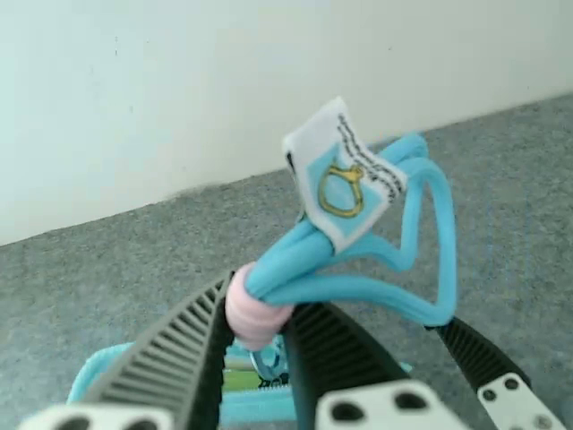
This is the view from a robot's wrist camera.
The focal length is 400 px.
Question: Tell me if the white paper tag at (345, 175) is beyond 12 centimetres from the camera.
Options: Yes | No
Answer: No

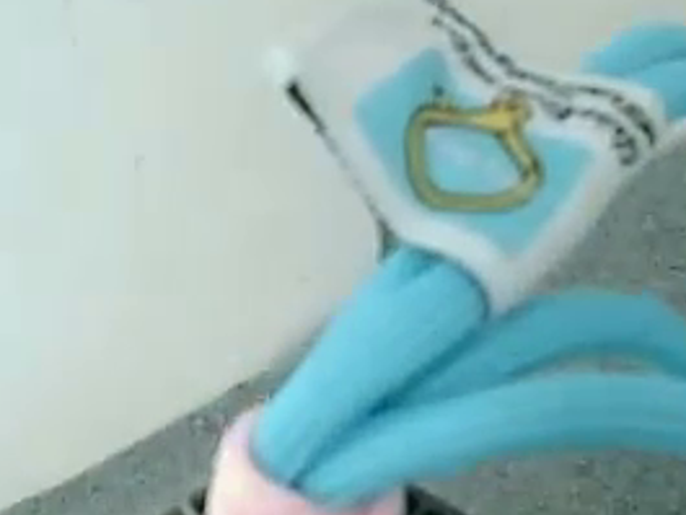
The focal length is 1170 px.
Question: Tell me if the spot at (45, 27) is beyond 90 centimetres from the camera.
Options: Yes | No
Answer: No

